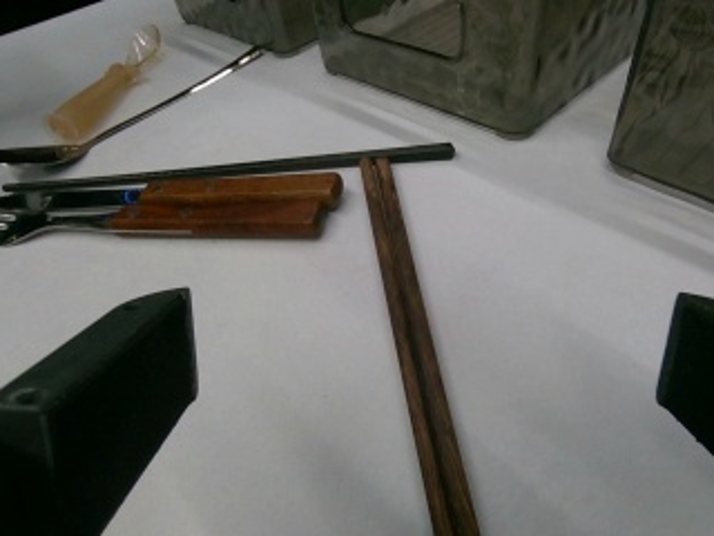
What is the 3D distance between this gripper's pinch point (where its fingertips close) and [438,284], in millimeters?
68

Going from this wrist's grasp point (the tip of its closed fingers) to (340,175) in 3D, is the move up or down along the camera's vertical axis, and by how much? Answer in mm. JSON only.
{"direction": "up", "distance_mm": 47}

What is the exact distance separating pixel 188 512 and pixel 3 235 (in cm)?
18.0

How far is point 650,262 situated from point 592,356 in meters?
0.05

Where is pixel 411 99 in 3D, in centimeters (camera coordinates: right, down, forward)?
(3.0, -9.2, 26.5)

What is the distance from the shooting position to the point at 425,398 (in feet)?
0.48

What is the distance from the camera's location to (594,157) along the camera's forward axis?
211 mm

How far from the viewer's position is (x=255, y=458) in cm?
14.5

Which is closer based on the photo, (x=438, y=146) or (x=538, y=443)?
(x=538, y=443)

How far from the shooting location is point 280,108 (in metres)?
0.29

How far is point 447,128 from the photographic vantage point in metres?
0.24

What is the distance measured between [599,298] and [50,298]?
21.7cm

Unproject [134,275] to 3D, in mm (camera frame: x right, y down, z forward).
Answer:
(-94, 3, 209)

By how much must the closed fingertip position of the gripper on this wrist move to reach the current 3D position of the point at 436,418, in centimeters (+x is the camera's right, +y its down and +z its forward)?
(1.0, 3.7, 2.8)

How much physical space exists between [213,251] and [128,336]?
0.14 meters

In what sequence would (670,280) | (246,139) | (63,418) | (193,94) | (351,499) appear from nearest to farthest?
(63,418) → (351,499) → (670,280) → (246,139) → (193,94)

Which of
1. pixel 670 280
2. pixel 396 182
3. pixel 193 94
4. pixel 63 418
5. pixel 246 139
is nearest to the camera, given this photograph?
pixel 63 418

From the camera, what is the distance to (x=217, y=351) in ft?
0.57

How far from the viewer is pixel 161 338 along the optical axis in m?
0.08

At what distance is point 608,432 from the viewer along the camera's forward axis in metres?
0.13

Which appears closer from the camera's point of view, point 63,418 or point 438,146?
point 63,418

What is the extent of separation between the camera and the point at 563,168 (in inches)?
8.24

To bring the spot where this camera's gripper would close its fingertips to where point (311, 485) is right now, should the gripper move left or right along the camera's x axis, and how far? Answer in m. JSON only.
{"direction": "left", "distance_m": 0.026}

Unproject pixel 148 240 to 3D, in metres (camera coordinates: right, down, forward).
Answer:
(-0.094, -0.013, 0.224)

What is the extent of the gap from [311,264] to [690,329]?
138 mm

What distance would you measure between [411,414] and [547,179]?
122mm

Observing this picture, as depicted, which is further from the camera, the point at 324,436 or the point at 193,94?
the point at 193,94
